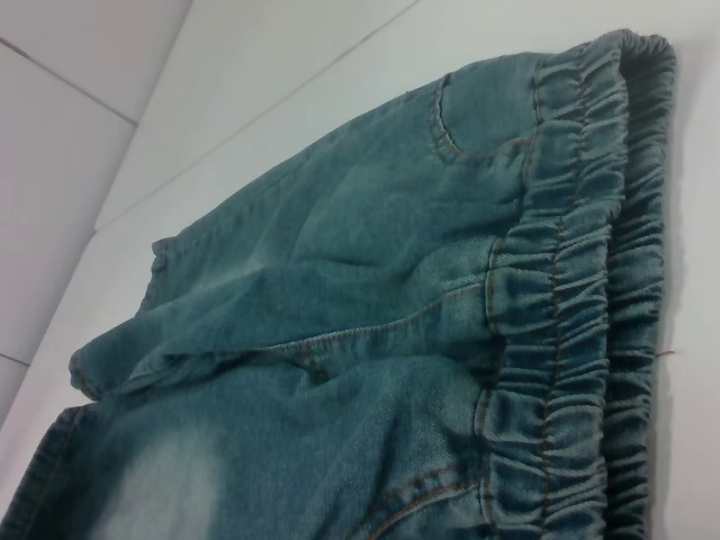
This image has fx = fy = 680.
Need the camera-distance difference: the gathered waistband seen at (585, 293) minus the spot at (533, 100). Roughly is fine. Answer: -2 inches.
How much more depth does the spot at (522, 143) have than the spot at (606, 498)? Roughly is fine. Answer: 3 inches.
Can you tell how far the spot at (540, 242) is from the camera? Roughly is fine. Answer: 10 inches.
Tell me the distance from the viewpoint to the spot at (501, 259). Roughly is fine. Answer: 10 inches.
